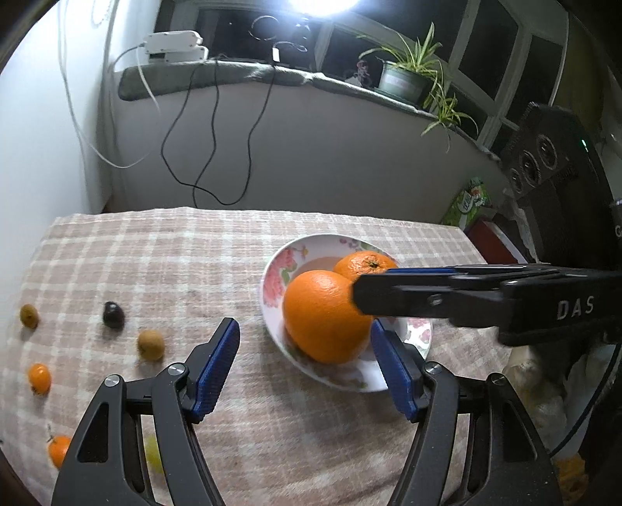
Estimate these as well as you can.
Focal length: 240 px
the surface at (227, 130) distance from the small fruits seen at (149, 344): 46.2 cm
camera range to the spider plant seen at (411, 70): 46.4 cm
3D distance between the spider plant seen at (411, 70) and the surface at (433, 183): 41.2 cm
viewer distance to the small fruits seen at (149, 344): 15.1 cm
the surface at (227, 130) depth: 45.1 cm
camera-to-surface at (413, 407) distance: 6.2 cm
